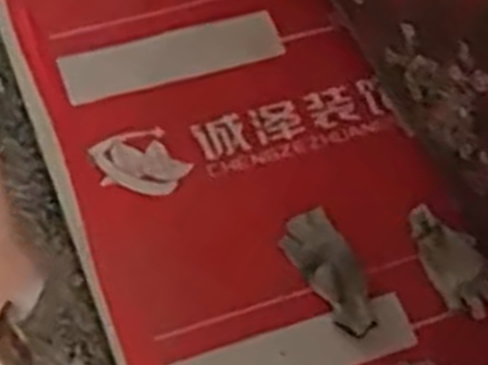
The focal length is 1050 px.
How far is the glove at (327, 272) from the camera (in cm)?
143.5
